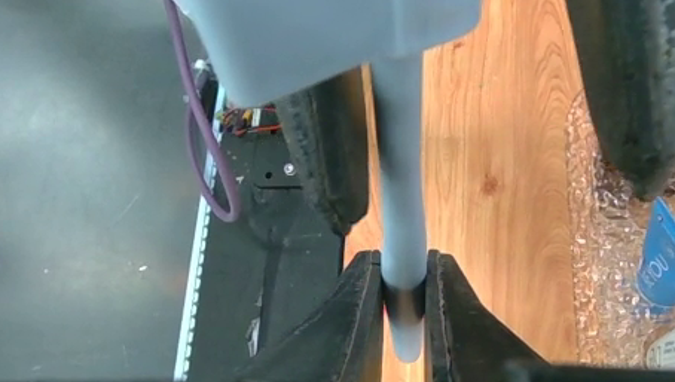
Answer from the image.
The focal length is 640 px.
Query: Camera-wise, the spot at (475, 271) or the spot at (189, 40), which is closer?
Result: The spot at (475, 271)
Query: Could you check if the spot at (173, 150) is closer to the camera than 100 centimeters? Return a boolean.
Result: True
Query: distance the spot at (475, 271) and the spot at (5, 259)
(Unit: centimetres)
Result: 41.8 centimeters
